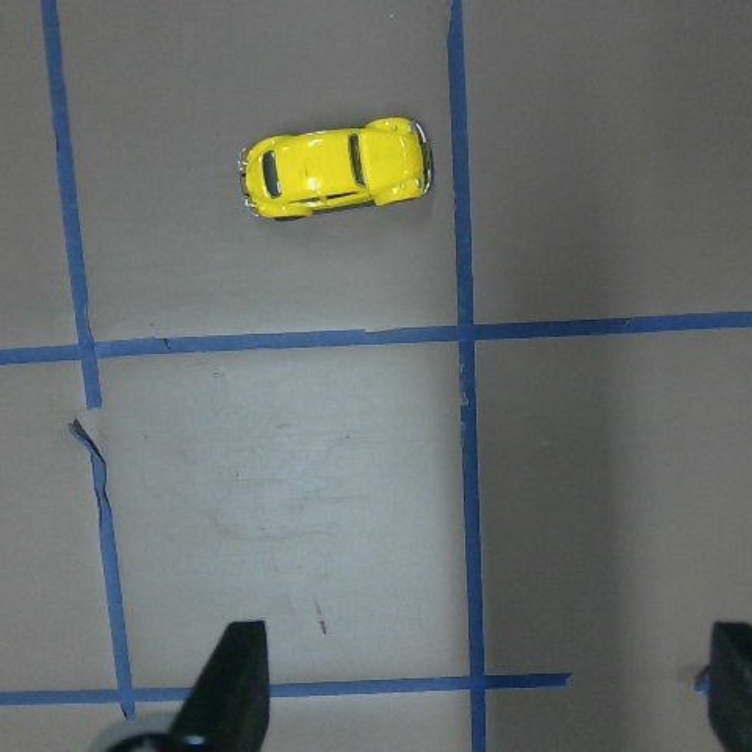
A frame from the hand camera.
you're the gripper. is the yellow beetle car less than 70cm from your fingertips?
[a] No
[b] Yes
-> [b]
